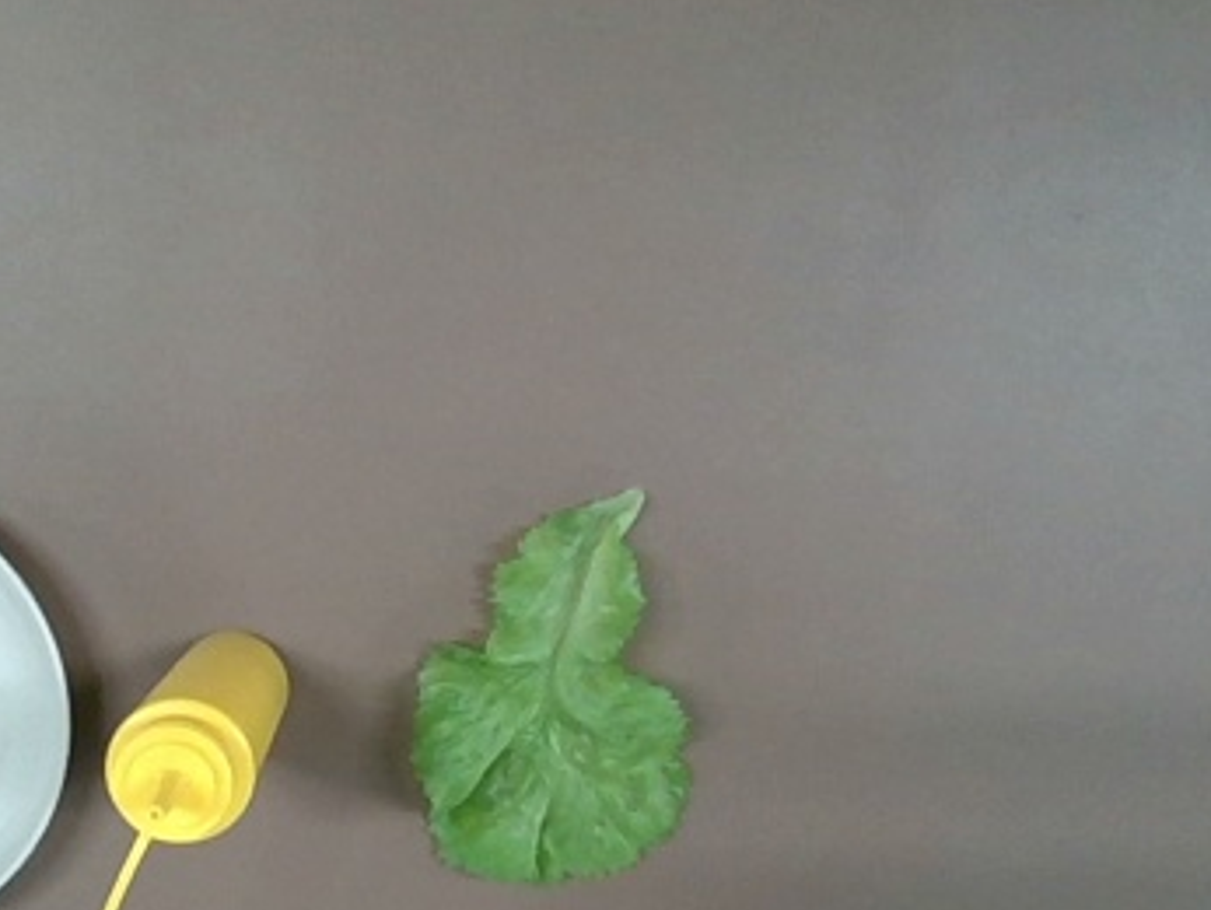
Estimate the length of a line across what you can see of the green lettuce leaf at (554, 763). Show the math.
Real size ≈ 13.9 cm
Opposite edges: (514, 557), (577, 876)
Size in pixels = √((577 − 514)² + (876 − 557)²) = 325 px
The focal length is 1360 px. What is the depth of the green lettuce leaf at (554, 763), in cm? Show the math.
Depth = focal length × real size / size in pixels = 1360 × 13.9 / 325 = 58.2 cm
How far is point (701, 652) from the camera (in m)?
0.57
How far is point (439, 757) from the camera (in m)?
0.55
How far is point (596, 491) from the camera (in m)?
0.56
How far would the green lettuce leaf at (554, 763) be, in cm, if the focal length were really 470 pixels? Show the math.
Depth = focal length × real size / size in pixels = 470 × 13.9 / 325 = 20.1 cm
